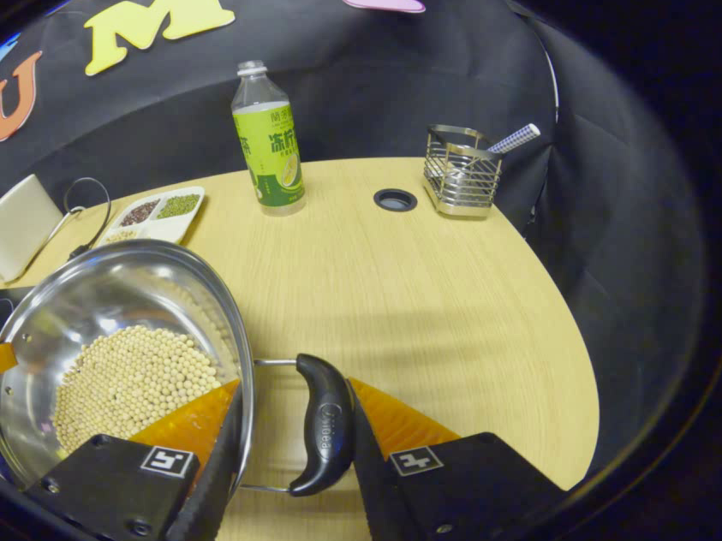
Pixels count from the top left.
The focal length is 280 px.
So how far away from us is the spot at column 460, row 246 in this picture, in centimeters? Approx. 28.9 centimeters
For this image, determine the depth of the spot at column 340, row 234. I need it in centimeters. Approx. 29.7 centimeters
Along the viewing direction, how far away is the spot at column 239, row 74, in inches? Approx. 7.7 inches
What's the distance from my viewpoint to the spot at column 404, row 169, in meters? Approx. 0.425 meters
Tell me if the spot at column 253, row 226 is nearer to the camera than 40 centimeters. Yes
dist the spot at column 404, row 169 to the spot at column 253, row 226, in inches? Approx. 10.5 inches
